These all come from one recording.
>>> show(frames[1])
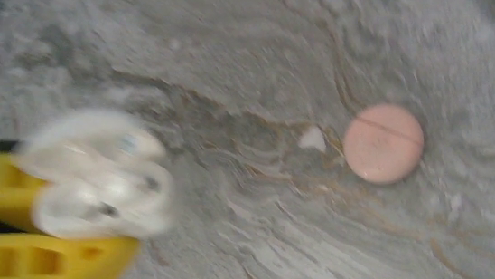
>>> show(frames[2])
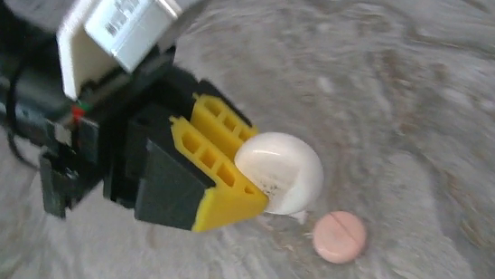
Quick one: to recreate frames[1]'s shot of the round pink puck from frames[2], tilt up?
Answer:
no
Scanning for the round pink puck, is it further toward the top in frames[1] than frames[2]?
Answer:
yes
